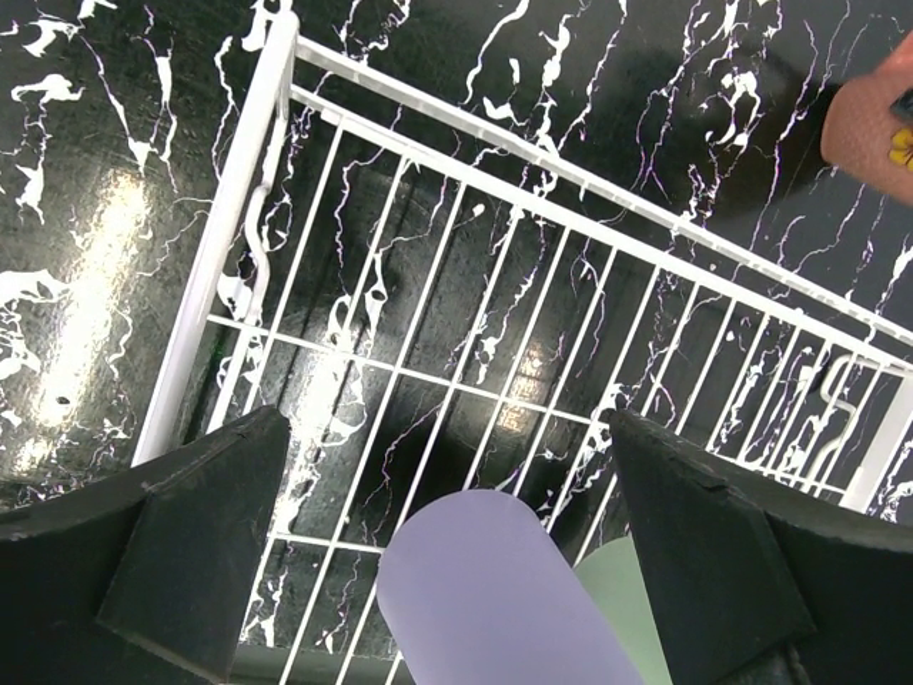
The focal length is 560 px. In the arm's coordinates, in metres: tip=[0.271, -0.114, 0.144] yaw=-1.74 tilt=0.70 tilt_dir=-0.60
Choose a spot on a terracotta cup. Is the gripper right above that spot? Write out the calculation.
Terracotta cup: at (866, 141)
Spot straight below the gripper: (362, 325)
Gap right in the image ≈ 0.266 m
Gap up in the image ≈ 0.093 m
Image right, in the arm's axes = (cos(yaw), sin(yaw)) = (cos(-1.74), sin(-1.74)) = (-0.168, -0.986)
Image up, in the arm's axes = (-sin(yaw), cos(yaw)) = (0.986, -0.168)
Move = gap right · image right + gap up · image up = 0.266 · (-0.168, -0.986) + 0.093 · (0.986, -0.168) = (0.047, -0.278) m
Goal = tip + move = (0.271, -0.114) + (0.047, -0.278) = (0.318, -0.392) m
Distance to move = √(0.047² + (-0.278)²) = 0.282 m
Lined up (within 0.02 m)? 0.282 ≥ 0.02, so no
